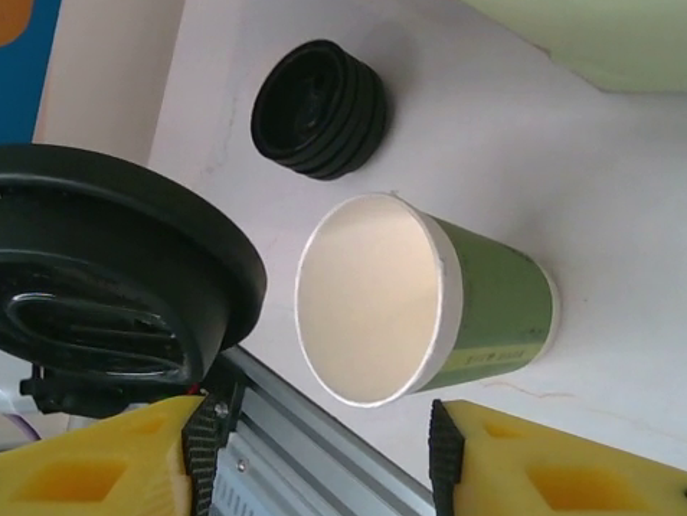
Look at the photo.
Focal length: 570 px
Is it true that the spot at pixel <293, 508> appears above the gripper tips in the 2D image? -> No.
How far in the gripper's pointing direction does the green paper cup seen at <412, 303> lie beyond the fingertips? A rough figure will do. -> Around 19 centimetres forward.
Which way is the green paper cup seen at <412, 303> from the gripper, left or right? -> right
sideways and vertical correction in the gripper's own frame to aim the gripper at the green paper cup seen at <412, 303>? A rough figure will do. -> It's 5 centimetres right and 11 centimetres down.
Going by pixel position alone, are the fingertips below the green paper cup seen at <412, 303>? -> Yes.
